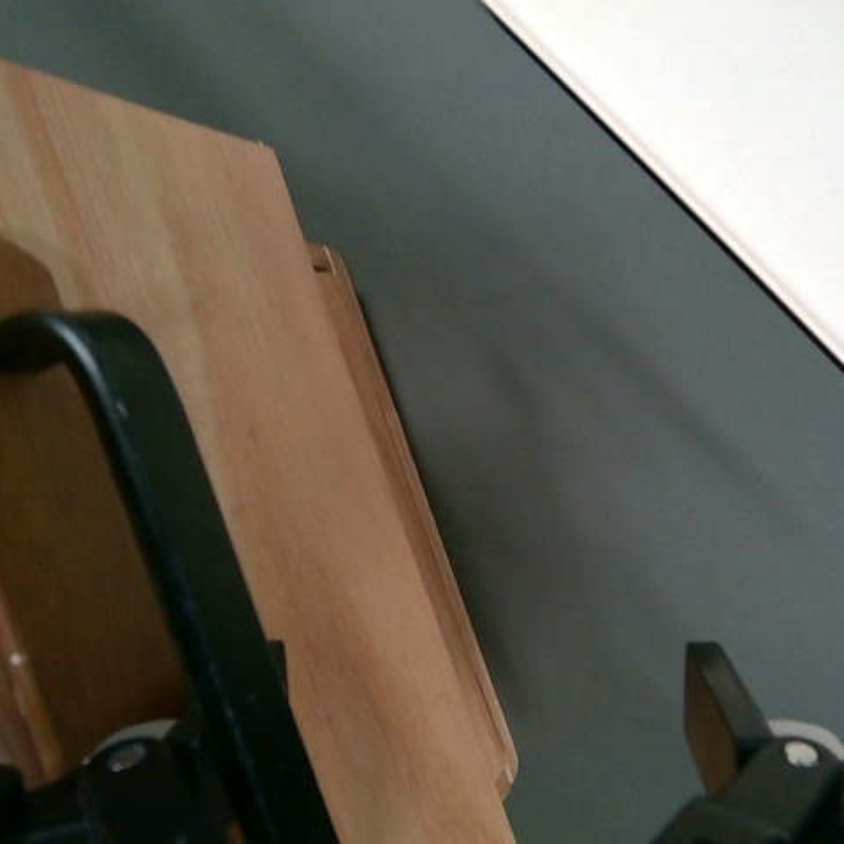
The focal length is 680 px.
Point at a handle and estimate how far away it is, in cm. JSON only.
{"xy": [145, 475], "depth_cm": 10.3}
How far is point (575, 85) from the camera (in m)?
0.339
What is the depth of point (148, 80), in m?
0.443
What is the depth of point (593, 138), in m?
0.341
